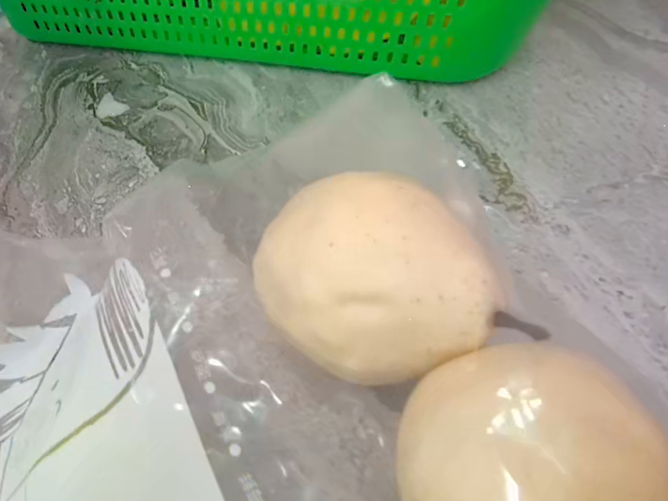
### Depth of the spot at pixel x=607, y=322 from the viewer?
About 0.306m

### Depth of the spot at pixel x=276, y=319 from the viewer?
About 0.242m

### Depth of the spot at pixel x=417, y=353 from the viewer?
About 0.233m

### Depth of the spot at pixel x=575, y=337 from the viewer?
About 0.300m

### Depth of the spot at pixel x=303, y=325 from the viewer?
About 0.234m

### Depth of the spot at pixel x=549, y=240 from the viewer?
About 0.331m

